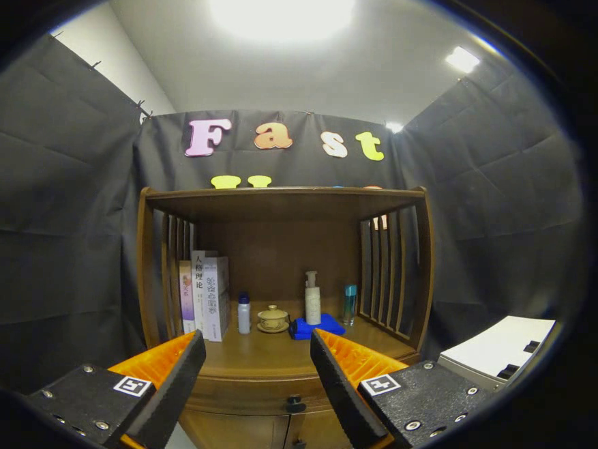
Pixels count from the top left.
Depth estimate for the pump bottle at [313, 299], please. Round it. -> About 0.61 meters
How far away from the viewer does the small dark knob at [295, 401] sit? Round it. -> About 0.31 meters
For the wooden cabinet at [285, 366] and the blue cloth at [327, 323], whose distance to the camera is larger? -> The blue cloth
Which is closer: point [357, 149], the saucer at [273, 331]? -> The saucer at [273, 331]
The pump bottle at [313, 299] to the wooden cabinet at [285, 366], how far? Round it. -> About 0.26 meters
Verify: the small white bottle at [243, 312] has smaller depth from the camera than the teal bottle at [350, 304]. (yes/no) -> Yes
